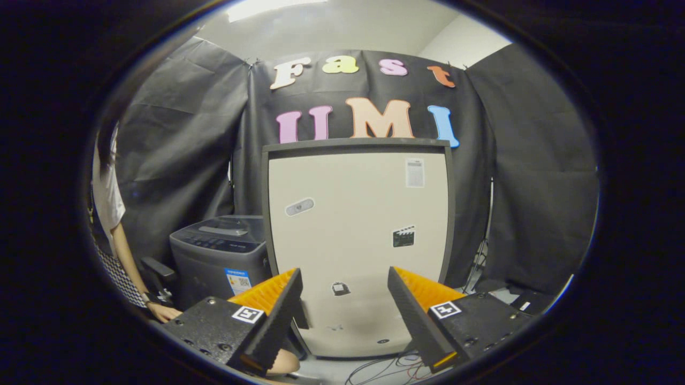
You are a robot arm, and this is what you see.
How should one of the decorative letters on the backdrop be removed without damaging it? It should be held by its edges and eased away from the backdrop gently, without bending it.
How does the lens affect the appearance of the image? The wide-angle lens gives the image a curved, distorted look with dark areas around its border.
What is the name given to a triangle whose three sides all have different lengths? Such a triangle is called a scalene triangle.
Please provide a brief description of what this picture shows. A fisheye view shows two gripper jaws with orange inner parts in front of a dark-framed beige panel, with colourful letters on a black backdrop and a dark appliance to the left.
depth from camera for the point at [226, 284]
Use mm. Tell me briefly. It's roughly 333 mm from the lens.
